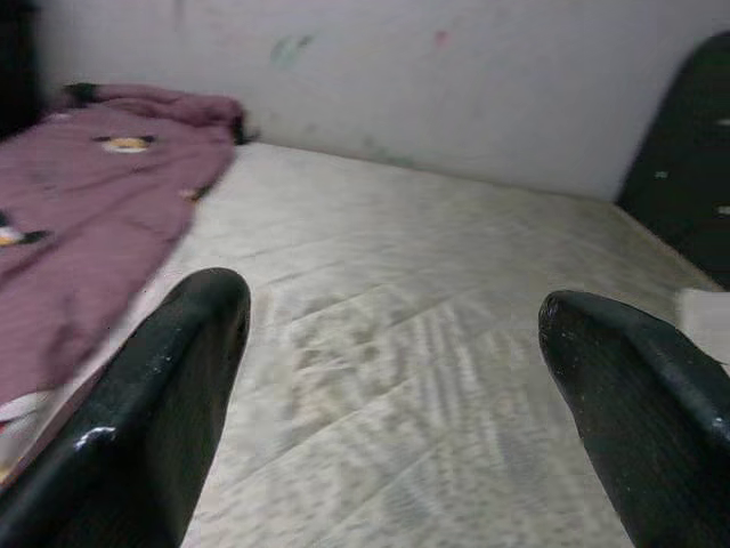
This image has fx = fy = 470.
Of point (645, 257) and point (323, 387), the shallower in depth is point (323, 387).
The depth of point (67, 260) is 67.9 cm.
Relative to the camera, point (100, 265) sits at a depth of 68.6 cm.
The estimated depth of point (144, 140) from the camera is 111.0 cm.
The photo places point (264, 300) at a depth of 73.0 cm.
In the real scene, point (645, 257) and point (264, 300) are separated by 97.8 cm, point to point.
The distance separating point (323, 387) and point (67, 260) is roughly 42.5 cm.
